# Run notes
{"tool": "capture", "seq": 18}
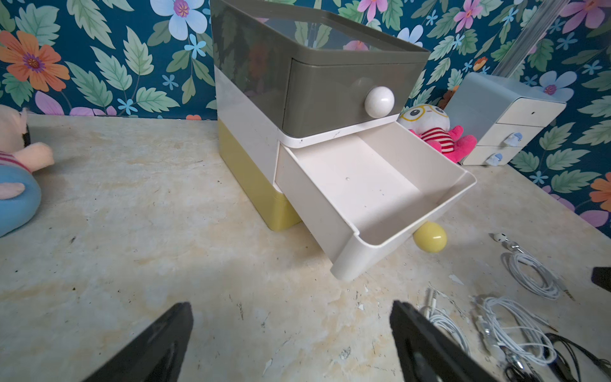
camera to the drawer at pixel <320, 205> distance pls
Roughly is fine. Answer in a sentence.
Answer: The distance from the camera to the drawer at pixel <320, 205> comes out to 19 cm.
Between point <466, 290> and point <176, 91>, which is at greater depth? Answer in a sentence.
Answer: Comparing point <176, 91> and point <466, 290>, the more distant object is point <176, 91>.
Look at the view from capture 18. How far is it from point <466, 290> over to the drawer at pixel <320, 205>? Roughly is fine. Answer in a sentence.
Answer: Measured point to point, point <466, 290> and the drawer at pixel <320, 205> are 28 cm apart.
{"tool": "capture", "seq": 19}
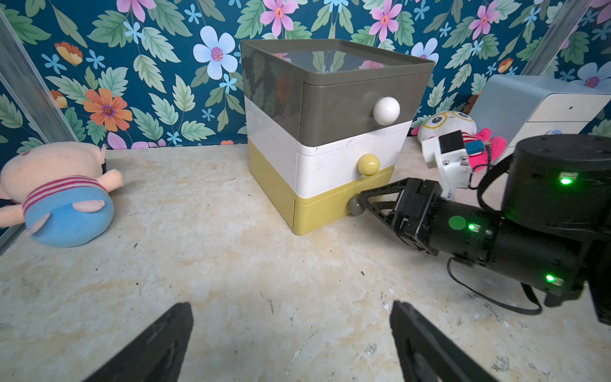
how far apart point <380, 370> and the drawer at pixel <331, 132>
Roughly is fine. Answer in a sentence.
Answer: The segment joining point <380, 370> and the drawer at pixel <331, 132> has a length of 24 cm.
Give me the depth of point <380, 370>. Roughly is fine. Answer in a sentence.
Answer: From where the picture was taken, point <380, 370> is about 22 cm away.
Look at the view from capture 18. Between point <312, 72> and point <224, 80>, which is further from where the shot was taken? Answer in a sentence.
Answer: When point <224, 80> and point <312, 72> are compared by camera distance, the farther is point <224, 80>.
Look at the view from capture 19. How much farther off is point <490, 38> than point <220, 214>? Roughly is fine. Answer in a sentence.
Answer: The camera's distance to point <490, 38> is greater than its distance to point <220, 214> by 19 cm.
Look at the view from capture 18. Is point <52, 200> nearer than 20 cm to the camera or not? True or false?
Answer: False.
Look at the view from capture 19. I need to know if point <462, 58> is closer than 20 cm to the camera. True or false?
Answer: False.
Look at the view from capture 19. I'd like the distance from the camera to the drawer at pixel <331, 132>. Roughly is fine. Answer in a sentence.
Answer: The camera sees the drawer at pixel <331, 132> at a depth of 23 cm.
